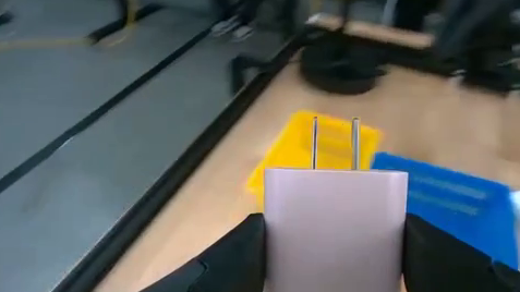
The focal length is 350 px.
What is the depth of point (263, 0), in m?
2.83
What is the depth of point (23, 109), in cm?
201.5
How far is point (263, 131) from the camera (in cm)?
52.7
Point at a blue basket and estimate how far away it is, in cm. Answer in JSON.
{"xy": [463, 203], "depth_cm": 41.4}
